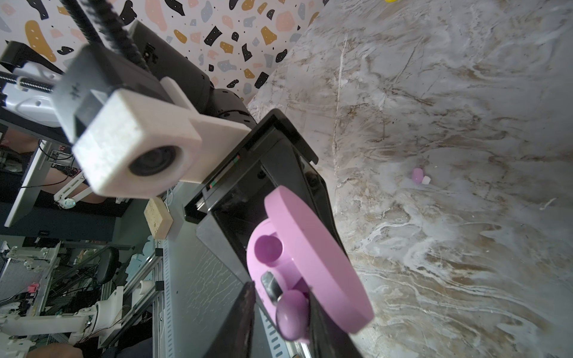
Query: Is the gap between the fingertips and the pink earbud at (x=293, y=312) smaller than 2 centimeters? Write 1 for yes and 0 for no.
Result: 1
